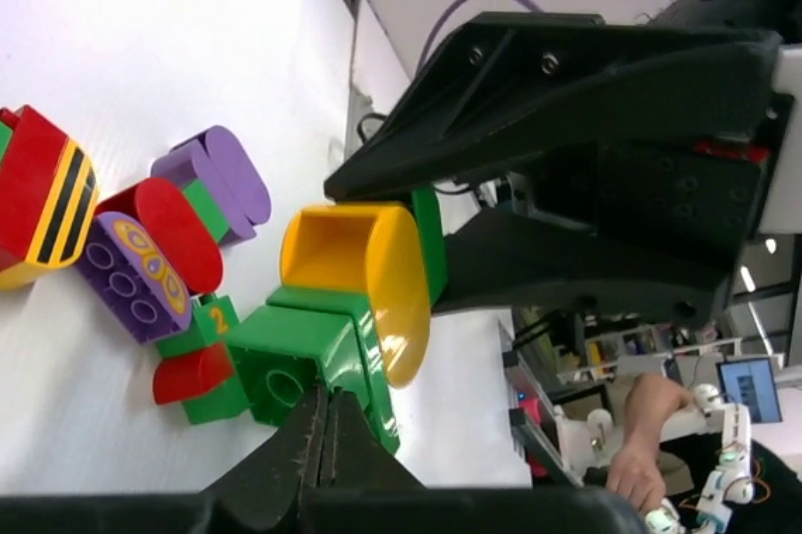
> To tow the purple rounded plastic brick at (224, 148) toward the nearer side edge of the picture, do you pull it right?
no
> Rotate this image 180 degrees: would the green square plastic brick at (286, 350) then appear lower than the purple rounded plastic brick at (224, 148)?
no
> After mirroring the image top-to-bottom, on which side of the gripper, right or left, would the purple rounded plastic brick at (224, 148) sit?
left
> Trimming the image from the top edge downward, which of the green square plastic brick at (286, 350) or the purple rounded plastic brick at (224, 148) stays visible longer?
the green square plastic brick
